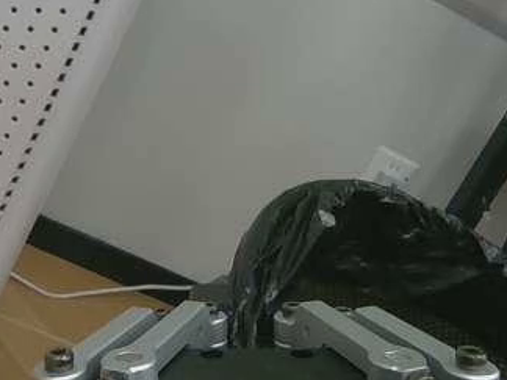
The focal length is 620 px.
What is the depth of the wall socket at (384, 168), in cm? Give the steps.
Physical size ≈ 7.6 cm
Edges: (371, 162), (409, 181)
Size in pixels = √((409 − 371)² + (181 − 162)²) = 42 px
Depth = focal length × physical size ÷ size in pixels = 620 × 7.6 ÷ 42 = 112.2 cm
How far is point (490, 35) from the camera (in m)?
1.052
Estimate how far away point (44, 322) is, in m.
0.907
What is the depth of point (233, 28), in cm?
101.9
